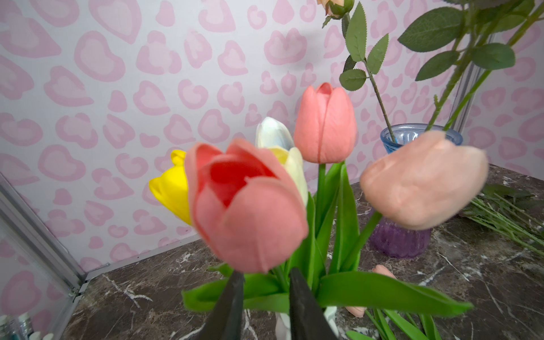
Exercise: find the lateral displacement from the fingertips to the pink tulip at x=325, y=130. Use millimetres. Format: JSON Count right as positive.
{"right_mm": 31}
Are the gripper and the salmon-pink tulip at x=420, y=184 aligned to within 50 mm? Format: JSON
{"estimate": false}
How close are the fingertips to the yellow tulip at x=169, y=187, distance-wise? Use millimetres. Format: JSON
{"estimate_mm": 63}
In gripper-forward terms, how far away is the salmon-pink tulip at x=420, y=184 from the tips? Use millimetres. Format: JSON
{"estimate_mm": 7}
Determine if the end effector, advanced 16 mm along its pointing direction, would still be short of the pink tulip at x=325, y=130. Format: JSON
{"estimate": true}
